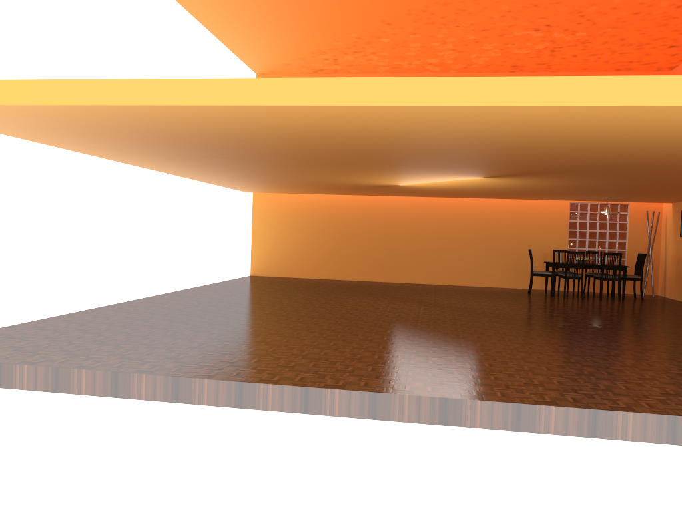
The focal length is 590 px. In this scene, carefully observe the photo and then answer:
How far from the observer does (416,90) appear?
11.4ft

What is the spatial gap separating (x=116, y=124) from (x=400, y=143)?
2.23 metres

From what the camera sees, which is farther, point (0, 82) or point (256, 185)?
point (256, 185)

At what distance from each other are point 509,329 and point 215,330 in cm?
304

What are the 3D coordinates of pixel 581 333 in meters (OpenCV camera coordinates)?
(2.49, 0.81, 6.13)

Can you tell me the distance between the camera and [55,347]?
4.51 meters

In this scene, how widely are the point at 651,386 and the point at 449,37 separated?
7167 mm

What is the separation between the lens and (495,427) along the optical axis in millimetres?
3451

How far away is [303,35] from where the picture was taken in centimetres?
973

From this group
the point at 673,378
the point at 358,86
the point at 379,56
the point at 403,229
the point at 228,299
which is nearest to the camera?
the point at 358,86

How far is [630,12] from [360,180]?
175 inches

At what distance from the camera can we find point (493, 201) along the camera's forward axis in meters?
11.6

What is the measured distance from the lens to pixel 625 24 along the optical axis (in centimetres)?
873

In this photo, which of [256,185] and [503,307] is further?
[256,185]

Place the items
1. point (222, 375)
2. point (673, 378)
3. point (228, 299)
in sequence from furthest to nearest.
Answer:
point (228, 299), point (673, 378), point (222, 375)

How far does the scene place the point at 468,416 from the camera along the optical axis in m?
3.47

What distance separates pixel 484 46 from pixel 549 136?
6.30 meters

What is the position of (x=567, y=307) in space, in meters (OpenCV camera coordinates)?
(3.27, 0.75, 8.51)

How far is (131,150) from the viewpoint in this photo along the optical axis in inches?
236

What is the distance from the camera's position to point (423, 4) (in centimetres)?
827

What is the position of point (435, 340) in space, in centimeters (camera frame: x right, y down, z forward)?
(86, 78, 539)

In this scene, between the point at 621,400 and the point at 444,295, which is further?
the point at 444,295

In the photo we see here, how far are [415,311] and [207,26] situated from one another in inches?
225
